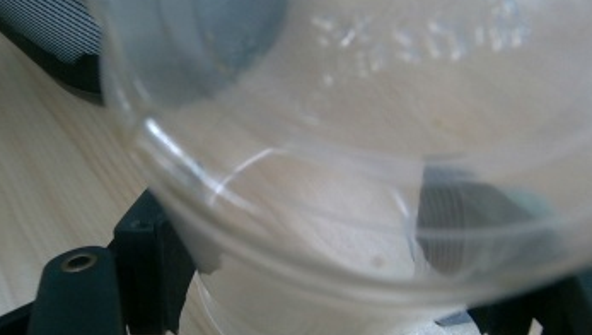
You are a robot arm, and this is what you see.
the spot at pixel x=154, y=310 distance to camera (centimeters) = 7
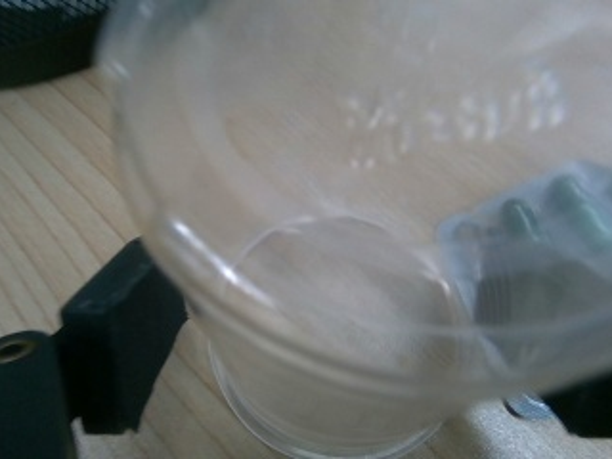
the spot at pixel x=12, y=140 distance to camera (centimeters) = 14
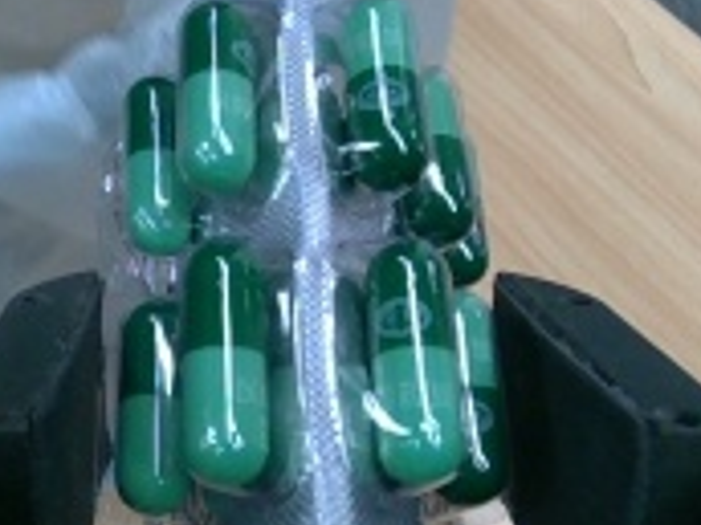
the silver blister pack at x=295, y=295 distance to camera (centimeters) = 9
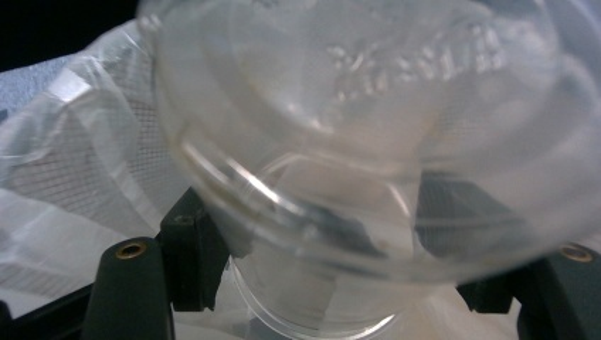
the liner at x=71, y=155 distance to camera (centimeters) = 13
